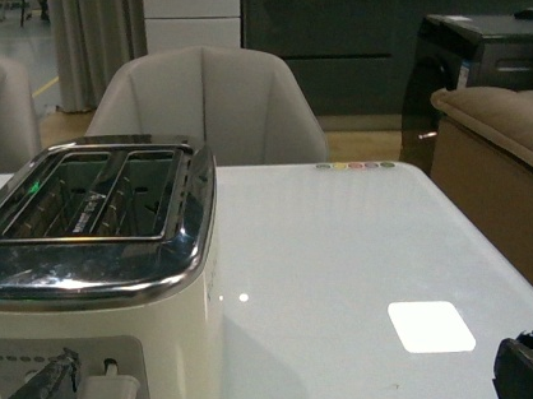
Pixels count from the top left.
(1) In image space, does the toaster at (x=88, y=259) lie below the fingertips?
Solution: no
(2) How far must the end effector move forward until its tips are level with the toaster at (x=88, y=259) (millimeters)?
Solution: 151 mm
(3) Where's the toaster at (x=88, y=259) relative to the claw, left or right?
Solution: left
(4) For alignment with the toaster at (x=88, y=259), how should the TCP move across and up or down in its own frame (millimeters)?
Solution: 80 mm to the left; 71 mm down
